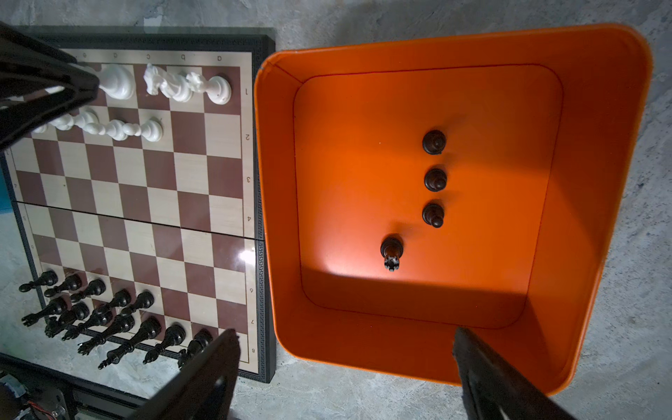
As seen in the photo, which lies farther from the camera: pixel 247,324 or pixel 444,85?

pixel 247,324

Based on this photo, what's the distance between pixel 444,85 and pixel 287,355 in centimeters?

26.6

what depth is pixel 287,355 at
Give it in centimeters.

24.2

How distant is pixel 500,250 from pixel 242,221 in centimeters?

20.4

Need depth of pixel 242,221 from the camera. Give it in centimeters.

19.9

